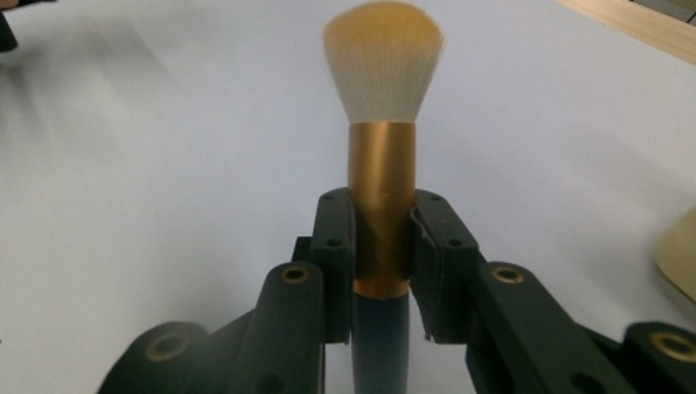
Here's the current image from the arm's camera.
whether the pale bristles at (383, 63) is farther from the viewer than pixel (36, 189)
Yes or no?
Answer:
No
